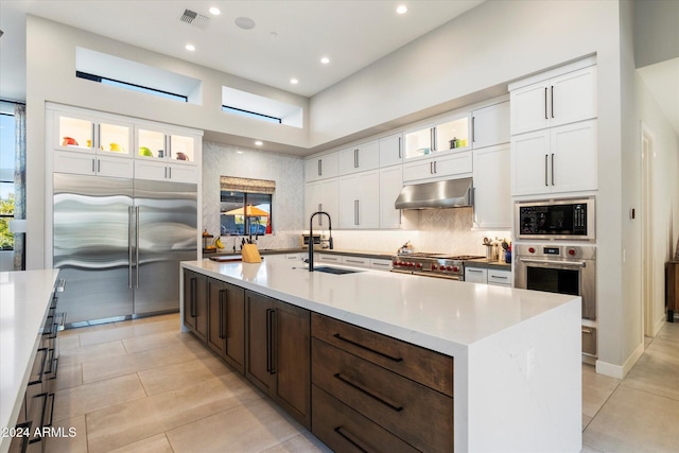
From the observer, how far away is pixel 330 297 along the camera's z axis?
192 cm

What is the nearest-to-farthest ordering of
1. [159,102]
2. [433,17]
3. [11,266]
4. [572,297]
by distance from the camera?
[572,297] < [433,17] < [159,102] < [11,266]

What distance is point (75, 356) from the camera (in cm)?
341

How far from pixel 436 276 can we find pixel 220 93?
13.8 ft

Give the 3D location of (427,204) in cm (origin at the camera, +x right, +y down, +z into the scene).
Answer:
(115, -29, 463)

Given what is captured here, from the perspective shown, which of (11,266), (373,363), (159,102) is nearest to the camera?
(373,363)

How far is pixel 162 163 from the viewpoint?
5.04 meters

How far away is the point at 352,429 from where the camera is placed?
164cm

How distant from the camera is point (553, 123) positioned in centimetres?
331

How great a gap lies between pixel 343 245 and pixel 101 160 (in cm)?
407

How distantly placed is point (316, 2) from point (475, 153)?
247 centimetres

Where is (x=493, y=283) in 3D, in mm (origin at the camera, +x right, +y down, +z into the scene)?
(1660, 616, 3781)

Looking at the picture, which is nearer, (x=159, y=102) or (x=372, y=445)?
(x=372, y=445)

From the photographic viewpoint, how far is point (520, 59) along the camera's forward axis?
3.51 meters

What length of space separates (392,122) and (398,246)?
1.99 meters

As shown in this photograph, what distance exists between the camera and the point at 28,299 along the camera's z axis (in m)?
1.92

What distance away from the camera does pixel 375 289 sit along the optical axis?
2.15 m

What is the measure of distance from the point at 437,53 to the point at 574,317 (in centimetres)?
364

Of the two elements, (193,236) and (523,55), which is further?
(193,236)

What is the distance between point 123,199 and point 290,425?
3967mm

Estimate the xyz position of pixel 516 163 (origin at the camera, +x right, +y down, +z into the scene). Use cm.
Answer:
(180, -64, 358)

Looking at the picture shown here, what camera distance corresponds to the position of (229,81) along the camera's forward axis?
554 centimetres

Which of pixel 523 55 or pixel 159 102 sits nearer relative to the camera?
pixel 523 55
